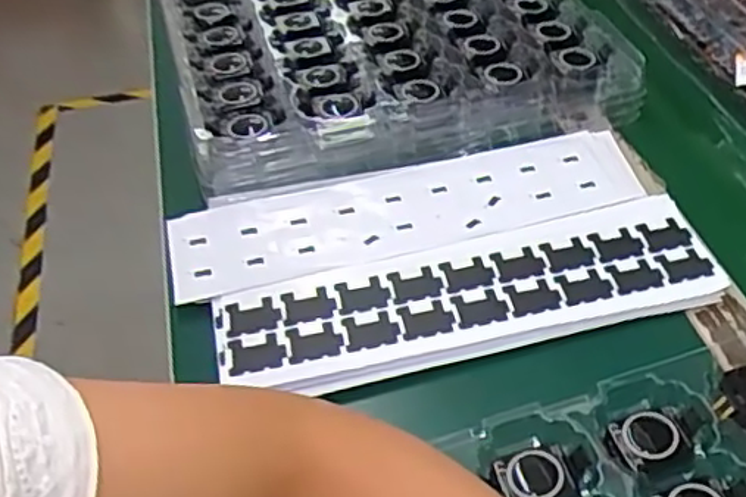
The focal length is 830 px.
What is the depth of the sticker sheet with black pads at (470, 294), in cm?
49.8
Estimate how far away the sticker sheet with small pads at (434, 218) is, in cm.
56.1
